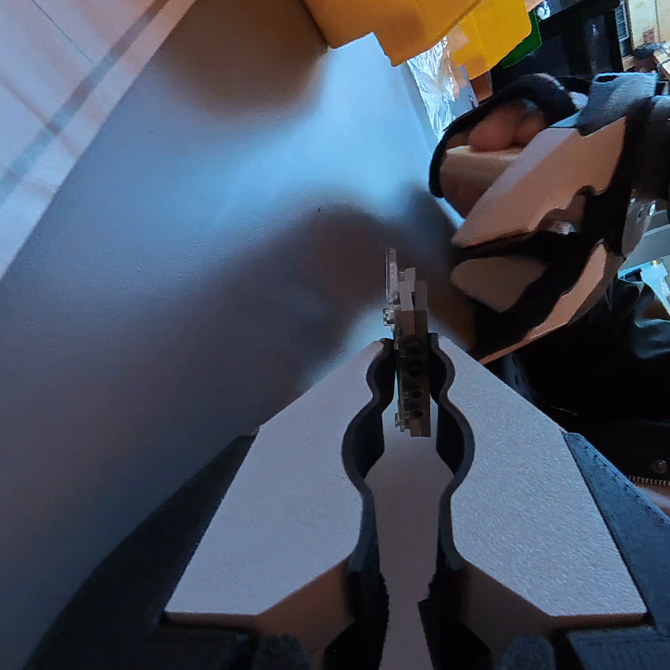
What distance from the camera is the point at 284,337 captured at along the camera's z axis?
15.9 cm

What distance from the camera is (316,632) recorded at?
67 millimetres

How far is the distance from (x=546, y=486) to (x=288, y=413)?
53 millimetres

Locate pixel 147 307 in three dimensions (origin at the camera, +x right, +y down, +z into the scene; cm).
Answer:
(-4.0, -0.5, 11.9)

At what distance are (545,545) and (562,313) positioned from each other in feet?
0.494

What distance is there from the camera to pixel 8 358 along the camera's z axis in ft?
0.300

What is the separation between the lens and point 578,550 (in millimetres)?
64

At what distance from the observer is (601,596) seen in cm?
5.7

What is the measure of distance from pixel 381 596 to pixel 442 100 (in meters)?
0.457

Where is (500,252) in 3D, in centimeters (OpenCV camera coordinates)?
(8.0, -3.8, 22.3)

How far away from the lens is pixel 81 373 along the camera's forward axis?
0.330 feet

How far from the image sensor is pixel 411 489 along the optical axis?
20.0 cm

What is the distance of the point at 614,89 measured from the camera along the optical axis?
175mm

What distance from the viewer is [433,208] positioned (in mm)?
370

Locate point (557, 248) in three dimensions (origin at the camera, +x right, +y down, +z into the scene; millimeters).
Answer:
(102, -39, 210)
